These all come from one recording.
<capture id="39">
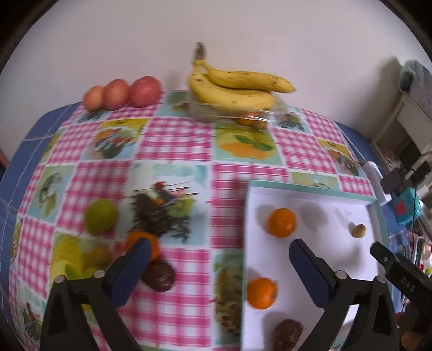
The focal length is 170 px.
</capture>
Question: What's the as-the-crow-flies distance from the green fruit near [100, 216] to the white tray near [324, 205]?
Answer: 31.4 cm.

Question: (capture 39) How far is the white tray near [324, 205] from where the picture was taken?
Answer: 22.8 cm.

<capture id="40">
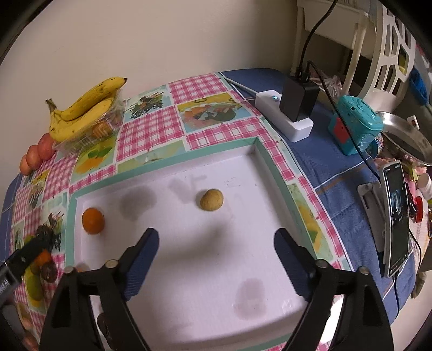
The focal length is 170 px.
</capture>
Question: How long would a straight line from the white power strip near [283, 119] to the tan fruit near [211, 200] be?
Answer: 17.2 cm.

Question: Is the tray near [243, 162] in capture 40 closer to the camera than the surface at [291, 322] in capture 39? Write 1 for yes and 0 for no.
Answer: 0

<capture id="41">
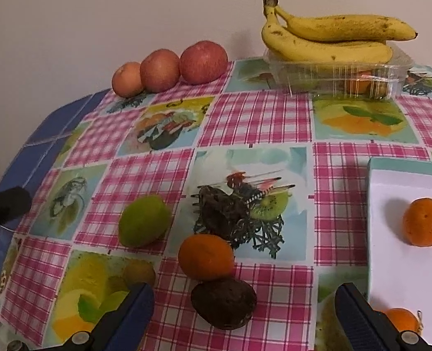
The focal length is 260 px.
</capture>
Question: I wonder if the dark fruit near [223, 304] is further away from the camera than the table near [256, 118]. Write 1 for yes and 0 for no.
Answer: 0

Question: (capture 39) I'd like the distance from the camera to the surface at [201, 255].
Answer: 17.9 cm.

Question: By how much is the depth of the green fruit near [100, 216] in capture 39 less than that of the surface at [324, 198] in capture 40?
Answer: 3.0 cm.

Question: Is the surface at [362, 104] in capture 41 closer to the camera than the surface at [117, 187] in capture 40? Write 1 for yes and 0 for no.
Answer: 0

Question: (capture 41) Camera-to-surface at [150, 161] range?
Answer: 29.1 cm.

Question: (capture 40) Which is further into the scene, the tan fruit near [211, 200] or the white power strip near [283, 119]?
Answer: The white power strip.

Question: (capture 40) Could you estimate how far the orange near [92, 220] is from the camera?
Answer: 16.2 cm.

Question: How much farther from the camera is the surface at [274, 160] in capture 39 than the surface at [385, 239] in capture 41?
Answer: 10.6 cm.

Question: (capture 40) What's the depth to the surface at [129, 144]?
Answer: 25.2 cm.

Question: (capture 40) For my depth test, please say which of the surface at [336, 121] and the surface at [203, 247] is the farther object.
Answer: The surface at [336, 121].

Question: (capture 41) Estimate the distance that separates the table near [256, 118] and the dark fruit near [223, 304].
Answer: 20.7 cm.

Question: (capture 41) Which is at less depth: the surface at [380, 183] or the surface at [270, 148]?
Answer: The surface at [380, 183].

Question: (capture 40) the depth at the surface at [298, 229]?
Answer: 15.4 cm.

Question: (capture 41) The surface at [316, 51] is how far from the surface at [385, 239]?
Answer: 21.1 cm.

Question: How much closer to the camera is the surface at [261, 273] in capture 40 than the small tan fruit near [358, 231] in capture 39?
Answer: 4.6 cm.

